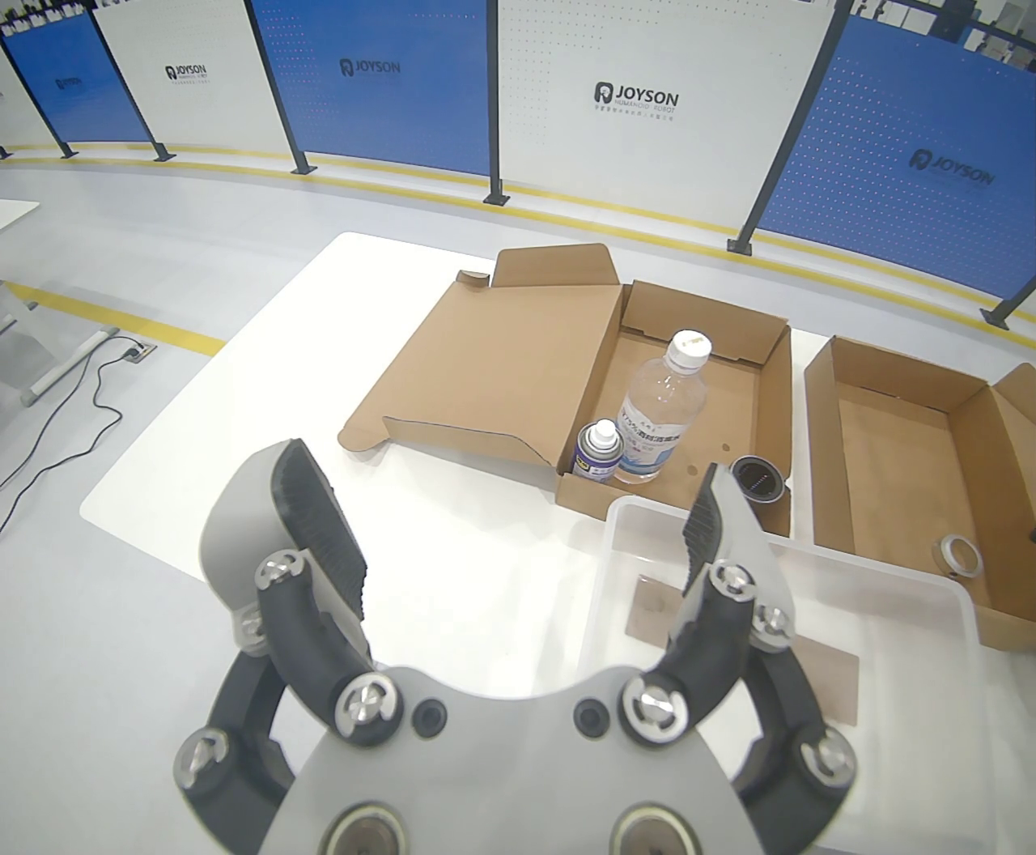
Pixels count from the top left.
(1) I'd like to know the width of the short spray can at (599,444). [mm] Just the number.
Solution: 40
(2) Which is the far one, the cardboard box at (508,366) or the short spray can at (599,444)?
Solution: cardboard box
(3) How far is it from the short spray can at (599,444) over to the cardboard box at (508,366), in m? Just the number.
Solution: 0.181
